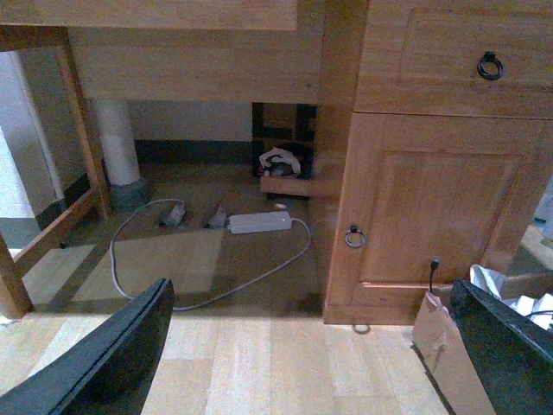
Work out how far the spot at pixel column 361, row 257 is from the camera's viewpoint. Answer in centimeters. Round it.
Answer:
About 73 centimeters.
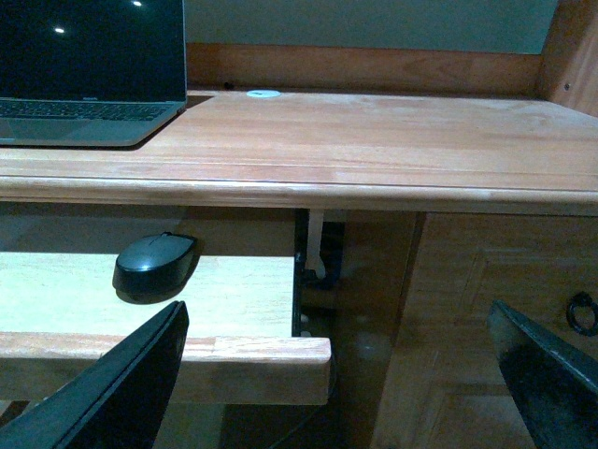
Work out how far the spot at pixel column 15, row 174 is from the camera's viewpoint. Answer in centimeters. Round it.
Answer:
About 34 centimeters.
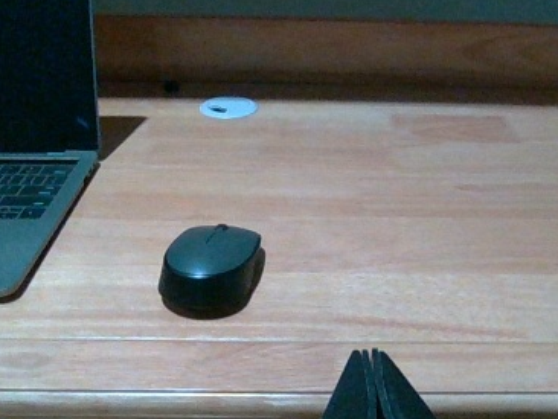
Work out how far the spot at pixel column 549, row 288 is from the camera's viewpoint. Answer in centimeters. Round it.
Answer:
About 41 centimeters.
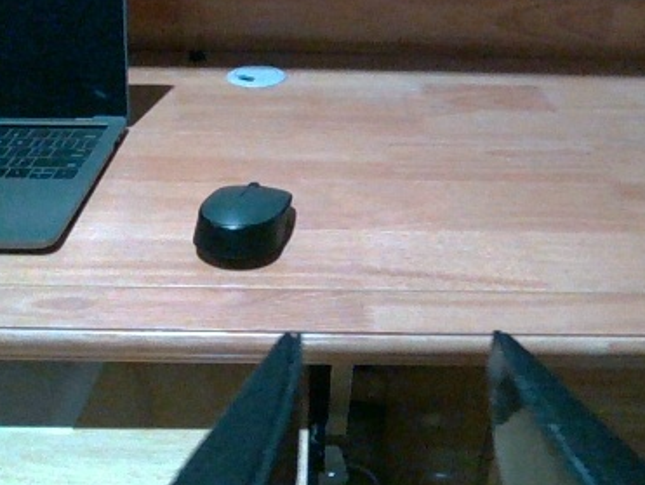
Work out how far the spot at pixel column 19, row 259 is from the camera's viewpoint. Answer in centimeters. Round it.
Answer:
About 45 centimeters.
